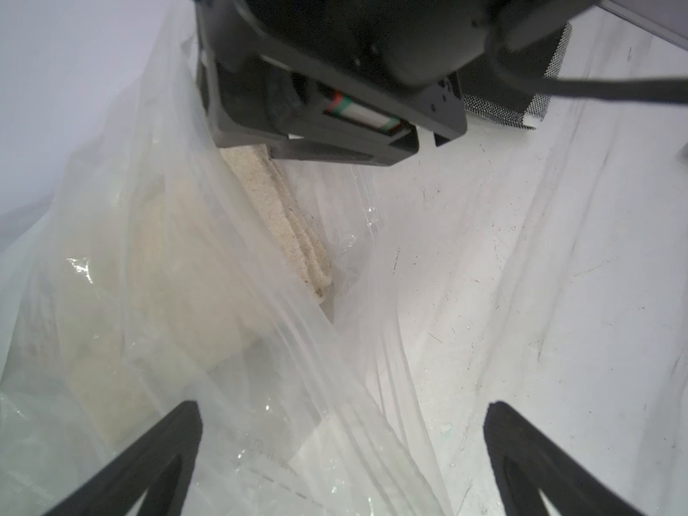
Tell me the distance from the viewpoint to the spot at pixel (654, 308). (in inches)
=> In camera coordinates, the spot at pixel (654, 308) has a depth of 9.3 in.
Tell me the distance from the viewpoint to the spot at pixel (508, 325). (in inches)
=> In camera coordinates, the spot at pixel (508, 325) has a depth of 10.2 in.
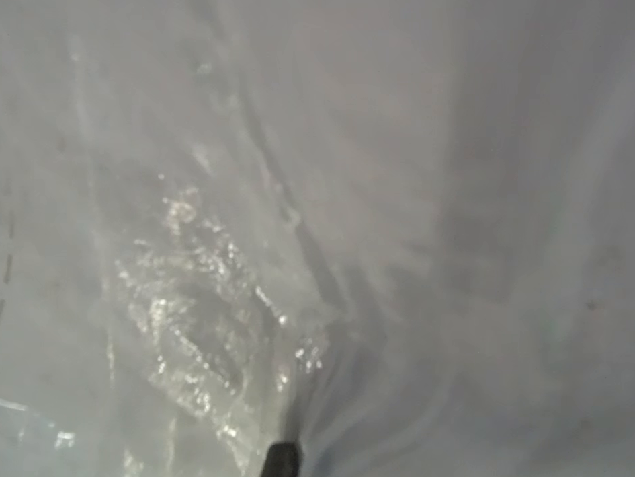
Tell me the distance from the viewpoint to the spot at pixel (13, 408). (in inches)
=> In camera coordinates, the spot at pixel (13, 408) has a depth of 3.9 in.
Tell me the distance from the viewpoint to the spot at pixel (153, 25). (in inches)
=> In camera coordinates, the spot at pixel (153, 25) has a depth of 2.7 in.
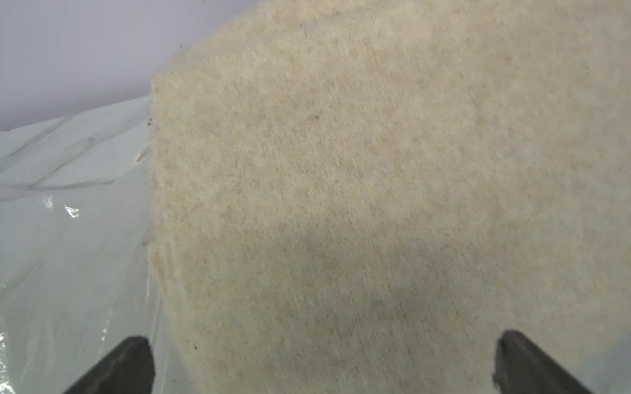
Tell me the distance from the viewpoint to the spot at pixel (475, 286). (in inches)
=> In camera coordinates, the spot at pixel (475, 286) has a depth of 7.2 in.
Tell me the distance from the viewpoint to the spot at pixel (68, 249). (in inches)
=> In camera coordinates, the spot at pixel (68, 249) has a depth of 12.7 in.
